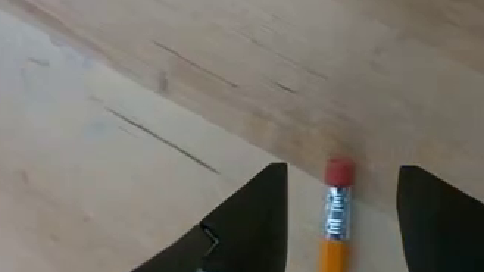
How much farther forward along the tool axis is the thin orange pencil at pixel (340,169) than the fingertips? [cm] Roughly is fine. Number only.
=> 2
